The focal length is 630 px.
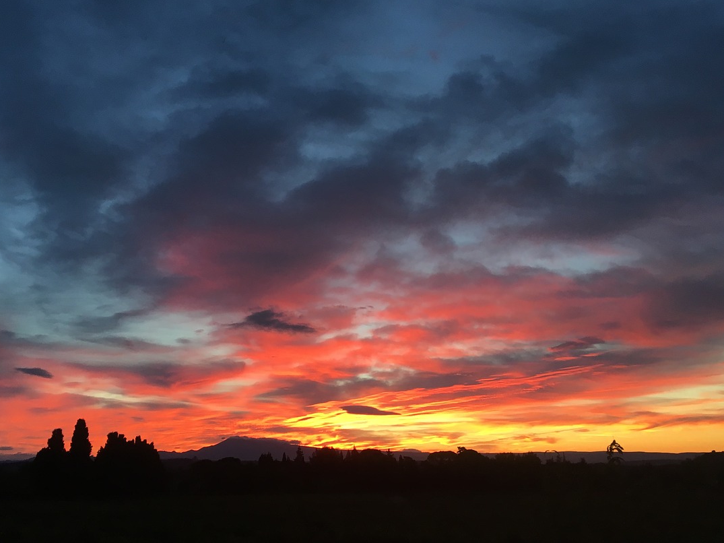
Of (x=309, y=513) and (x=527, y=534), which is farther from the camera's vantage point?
(x=309, y=513)

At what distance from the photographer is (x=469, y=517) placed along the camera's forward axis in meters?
60.5

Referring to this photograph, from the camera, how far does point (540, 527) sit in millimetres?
46768

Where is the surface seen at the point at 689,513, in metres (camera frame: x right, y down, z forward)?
(32.84, 24.11, 64.45)

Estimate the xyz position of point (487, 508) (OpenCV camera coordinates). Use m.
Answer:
(14.41, 27.11, 73.47)

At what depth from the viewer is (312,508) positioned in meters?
66.5

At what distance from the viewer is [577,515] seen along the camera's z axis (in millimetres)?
53591

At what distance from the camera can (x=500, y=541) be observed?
38.8 metres

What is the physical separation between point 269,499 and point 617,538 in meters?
49.7

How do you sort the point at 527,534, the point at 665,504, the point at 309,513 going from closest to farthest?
the point at 527,534 < the point at 309,513 < the point at 665,504

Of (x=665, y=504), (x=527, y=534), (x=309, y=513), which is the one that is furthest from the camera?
(x=665, y=504)

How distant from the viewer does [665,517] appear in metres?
56.2

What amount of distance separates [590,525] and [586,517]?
5.52m

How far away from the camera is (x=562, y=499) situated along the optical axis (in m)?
77.5

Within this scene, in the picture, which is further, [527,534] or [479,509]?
[479,509]

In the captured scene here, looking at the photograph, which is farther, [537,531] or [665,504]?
[665,504]

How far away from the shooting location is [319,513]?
194 ft

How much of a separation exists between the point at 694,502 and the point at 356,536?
60322mm

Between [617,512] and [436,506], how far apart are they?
24445mm

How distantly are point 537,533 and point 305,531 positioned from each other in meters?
15.4

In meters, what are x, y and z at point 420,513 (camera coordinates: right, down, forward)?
(5.89, 24.28, 64.64)

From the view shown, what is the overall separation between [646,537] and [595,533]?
3068 mm

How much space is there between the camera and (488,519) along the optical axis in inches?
2319
